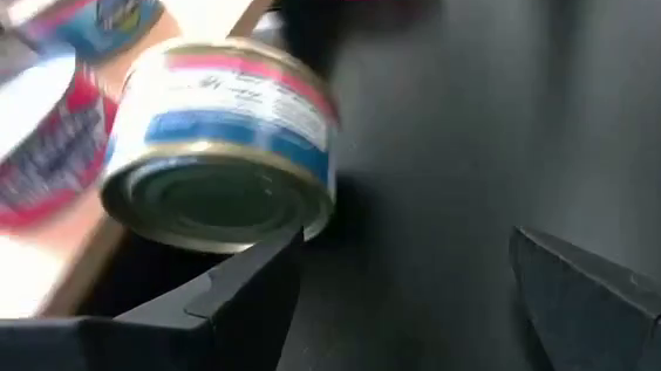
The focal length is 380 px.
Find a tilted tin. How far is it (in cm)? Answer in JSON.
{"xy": [223, 139], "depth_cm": 11.3}
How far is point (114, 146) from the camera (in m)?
0.12
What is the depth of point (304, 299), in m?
0.15
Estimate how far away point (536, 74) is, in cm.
17.6
